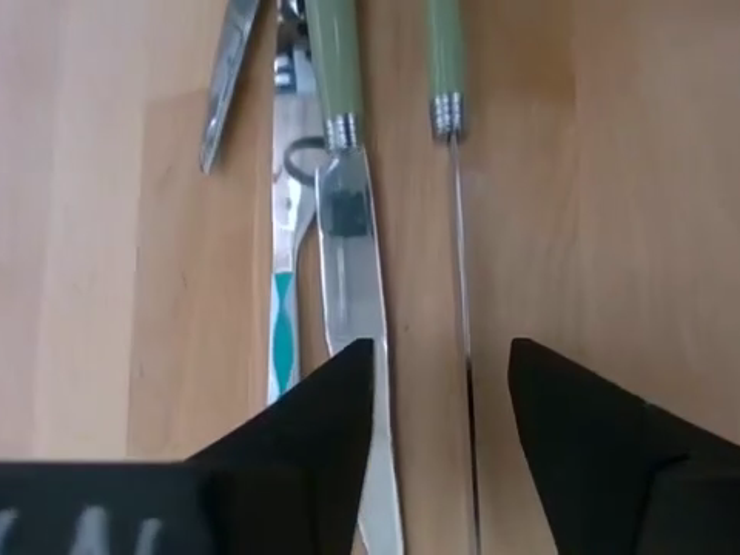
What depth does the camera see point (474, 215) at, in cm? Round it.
About 13 centimeters from the camera.
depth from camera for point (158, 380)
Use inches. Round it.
6 inches, roughly.
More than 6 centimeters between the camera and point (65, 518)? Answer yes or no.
No
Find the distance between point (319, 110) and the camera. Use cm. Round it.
Looks like 14 centimeters.
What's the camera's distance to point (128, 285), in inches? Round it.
Somewhere near 7 inches.
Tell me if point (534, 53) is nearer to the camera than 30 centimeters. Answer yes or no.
Yes
